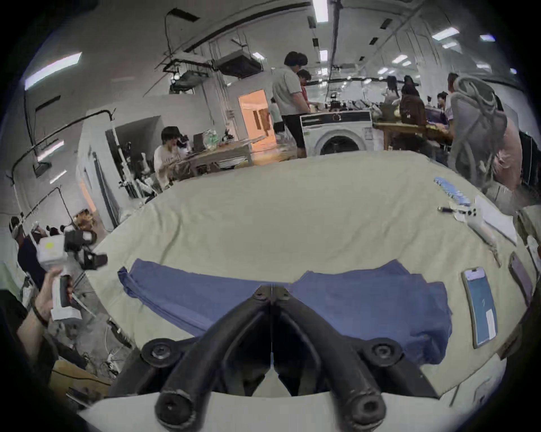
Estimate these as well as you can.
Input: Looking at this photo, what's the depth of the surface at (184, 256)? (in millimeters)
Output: roughly 371 mm
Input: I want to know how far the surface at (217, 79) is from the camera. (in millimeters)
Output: roughly 4384 mm
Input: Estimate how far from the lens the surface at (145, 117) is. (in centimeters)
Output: roughly 304.7 cm
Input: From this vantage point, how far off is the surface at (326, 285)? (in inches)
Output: roughly 8.7 in
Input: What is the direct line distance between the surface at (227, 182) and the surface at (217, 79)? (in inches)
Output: roughly 251.1 in
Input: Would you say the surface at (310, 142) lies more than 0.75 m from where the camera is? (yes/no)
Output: yes
